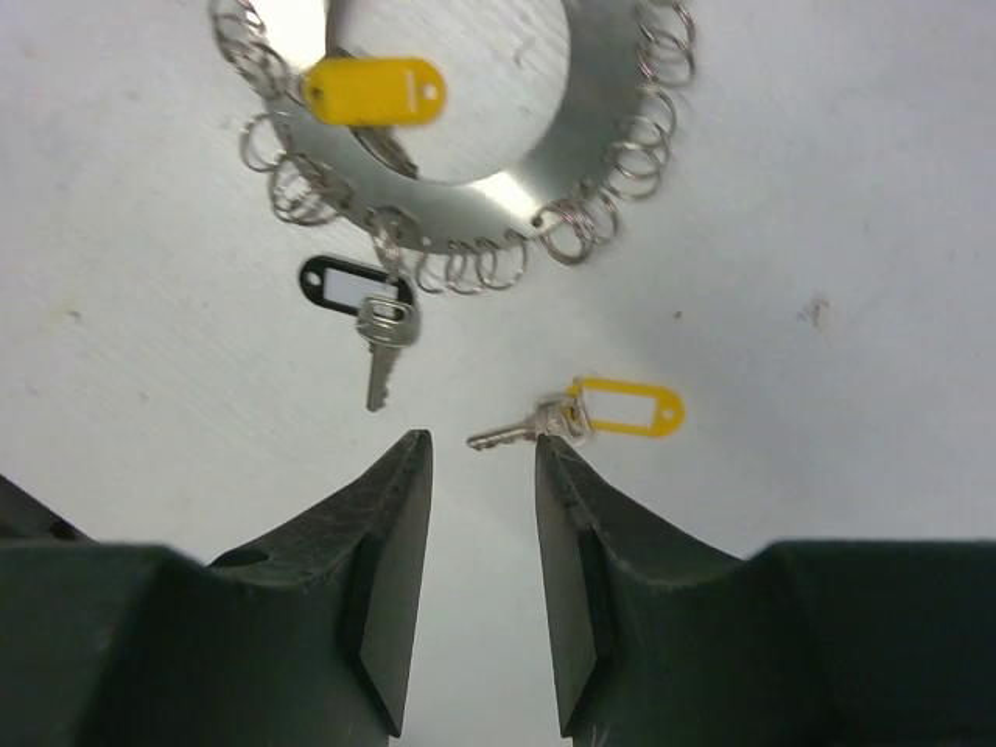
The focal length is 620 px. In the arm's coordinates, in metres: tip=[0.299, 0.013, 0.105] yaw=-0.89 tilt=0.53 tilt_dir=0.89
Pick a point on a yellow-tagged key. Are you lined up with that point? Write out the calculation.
Yellow-tagged key: pixel (375, 92)
Going straight down, the gripper lands at: (517, 328)
Gap right in the picture: about -0.052 m
Gap up in the picture: about 0.087 m
Picture right, in the arm's axes = (cos(yaw), sin(yaw)) = (cos(-0.89), sin(-0.89)) = (0.629, -0.777)
Picture up, in the arm's axes = (-sin(yaw), cos(yaw)) = (0.777, 0.629)
Move = gap right * picture right + gap up * picture up = -0.052 * (0.629, -0.777) + 0.087 * (0.777, 0.629) = (0.035, 0.095) m
New position = tip + move = (0.299, 0.013) + (0.035, 0.095) = (0.334, 0.108) m
Length of the move = sqrt(0.035^2 + 0.095^2) = 0.101 m
Lined up (within 0.02 m)? 0.101 >= 0.02, so no
